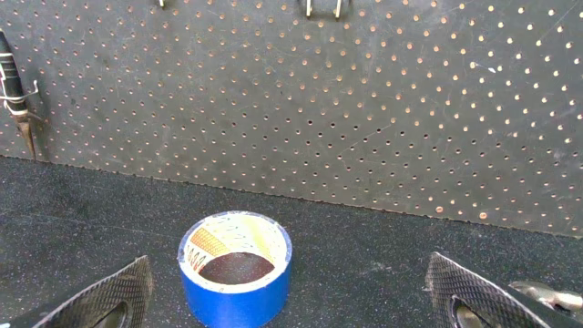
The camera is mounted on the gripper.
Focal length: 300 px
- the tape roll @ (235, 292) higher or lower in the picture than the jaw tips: lower
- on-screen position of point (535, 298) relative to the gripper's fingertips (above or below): below
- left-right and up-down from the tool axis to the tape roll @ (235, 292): 39 mm to the left, 99 mm down
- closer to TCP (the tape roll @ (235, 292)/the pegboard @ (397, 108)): tape roll
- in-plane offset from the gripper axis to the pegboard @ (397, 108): 111 mm to the right, 23 mm down
